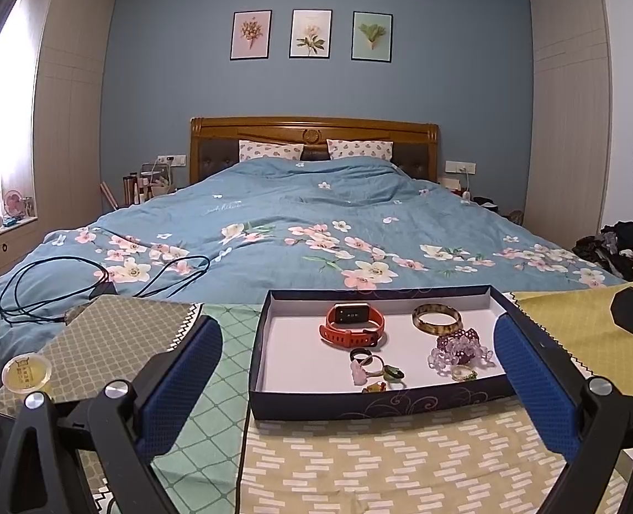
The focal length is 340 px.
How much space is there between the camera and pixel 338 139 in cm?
225.2

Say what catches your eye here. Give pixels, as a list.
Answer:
- orange watch [352,323]
- purple bead bracelet [458,350]
- tortoiseshell bangle [437,318]
- dark blue tray [265,340]
- small round tin [26,374]

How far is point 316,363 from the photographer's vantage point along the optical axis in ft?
1.09

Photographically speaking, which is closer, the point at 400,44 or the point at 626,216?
the point at 626,216

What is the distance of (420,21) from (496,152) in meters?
1.21

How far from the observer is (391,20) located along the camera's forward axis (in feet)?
6.68

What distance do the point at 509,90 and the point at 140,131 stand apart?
3.01 m

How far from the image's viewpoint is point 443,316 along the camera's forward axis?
1.356 ft

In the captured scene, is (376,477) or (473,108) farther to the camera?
(473,108)

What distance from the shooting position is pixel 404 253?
3.126 feet

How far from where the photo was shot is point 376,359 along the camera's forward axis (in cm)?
33.6

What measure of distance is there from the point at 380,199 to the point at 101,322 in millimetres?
1560

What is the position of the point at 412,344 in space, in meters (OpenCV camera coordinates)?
(0.104, 0.099, 0.359)

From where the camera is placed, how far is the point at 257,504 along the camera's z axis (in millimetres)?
177

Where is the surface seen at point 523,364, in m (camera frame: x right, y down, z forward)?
(0.057, 0.032, 0.081)

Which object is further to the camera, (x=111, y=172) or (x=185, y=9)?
(x=111, y=172)

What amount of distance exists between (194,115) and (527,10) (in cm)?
293.1

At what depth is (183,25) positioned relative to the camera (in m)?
2.08
